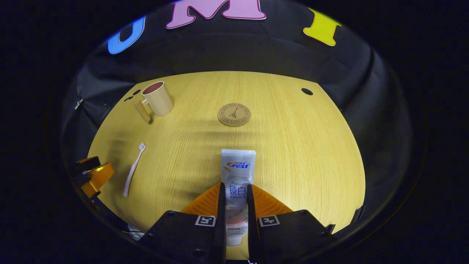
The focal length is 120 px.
Query: Is it wrong to say the cup at <155, 94> isn't to the right of the small white toothpaste tube at <238, 160>?
A) no
B) yes
Result: A
Query: Adding atmospheric haze in post, where far objects fade toward gray, which of the small white toothpaste tube at <238, 160> or the cup at <155, 94> would keep more of its original color?
A) the small white toothpaste tube
B) the cup
Result: A
Query: In image pixels, stepping by dx = x of the cup at <155, 94> minus x of the small white toothpaste tube at <238, 160> moves you which way, left or right?
A) left
B) right
Result: A
